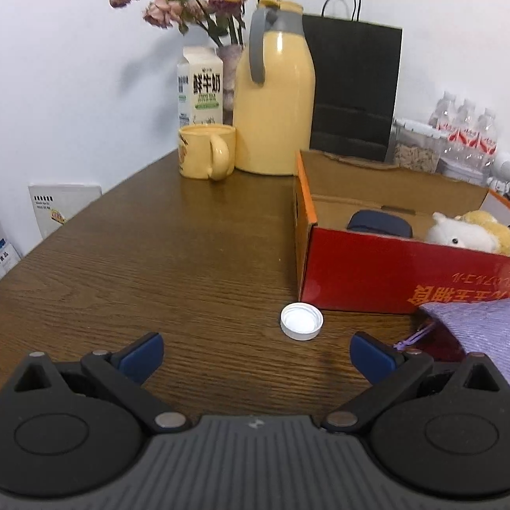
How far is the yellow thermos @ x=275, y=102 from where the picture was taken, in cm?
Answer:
41.2 cm
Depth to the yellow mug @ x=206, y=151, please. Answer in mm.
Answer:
419 mm
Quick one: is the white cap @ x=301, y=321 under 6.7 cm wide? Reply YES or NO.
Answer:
YES
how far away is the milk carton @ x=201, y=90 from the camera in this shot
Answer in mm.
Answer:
485 mm
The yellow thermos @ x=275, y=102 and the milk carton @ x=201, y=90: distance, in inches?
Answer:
6.8 in
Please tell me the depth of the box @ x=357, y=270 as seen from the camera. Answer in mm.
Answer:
193 mm
